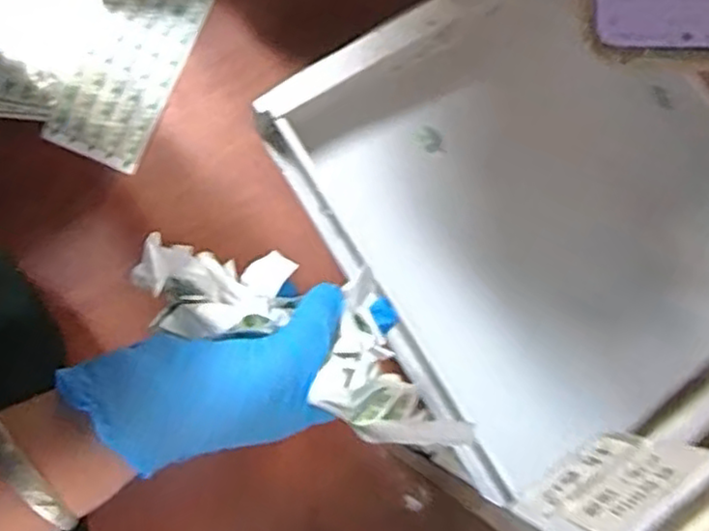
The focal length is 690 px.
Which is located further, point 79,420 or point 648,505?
point 648,505

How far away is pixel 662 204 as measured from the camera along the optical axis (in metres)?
0.519

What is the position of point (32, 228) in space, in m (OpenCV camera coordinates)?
(-0.324, -0.036, 0.658)

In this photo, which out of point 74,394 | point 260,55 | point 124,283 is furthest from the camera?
point 260,55

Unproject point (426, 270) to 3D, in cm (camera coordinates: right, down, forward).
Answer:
(5.2, 0.3, 54.5)

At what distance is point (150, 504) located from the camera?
2.193 ft

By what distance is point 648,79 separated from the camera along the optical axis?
1.693ft

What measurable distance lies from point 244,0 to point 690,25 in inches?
20.82

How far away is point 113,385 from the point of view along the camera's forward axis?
0.302m

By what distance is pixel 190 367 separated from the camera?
12.40 inches

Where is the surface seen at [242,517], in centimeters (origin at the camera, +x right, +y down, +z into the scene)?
(-11.3, 24.7, 70.0)

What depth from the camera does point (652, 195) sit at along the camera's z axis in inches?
20.54

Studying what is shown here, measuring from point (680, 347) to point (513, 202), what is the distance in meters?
0.144

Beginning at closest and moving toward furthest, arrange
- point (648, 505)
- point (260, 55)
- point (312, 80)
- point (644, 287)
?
1. point (648, 505)
2. point (312, 80)
3. point (644, 287)
4. point (260, 55)

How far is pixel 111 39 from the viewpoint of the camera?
69.1cm

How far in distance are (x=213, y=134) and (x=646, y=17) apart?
48.5 centimetres

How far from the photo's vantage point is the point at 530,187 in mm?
543

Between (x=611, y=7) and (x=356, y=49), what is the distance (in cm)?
18.0

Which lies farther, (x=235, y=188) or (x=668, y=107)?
(x=235, y=188)

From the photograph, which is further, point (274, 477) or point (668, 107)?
point (274, 477)

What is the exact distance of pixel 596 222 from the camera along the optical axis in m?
0.531

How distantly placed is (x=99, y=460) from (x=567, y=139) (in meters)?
0.402

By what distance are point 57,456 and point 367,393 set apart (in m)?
0.135
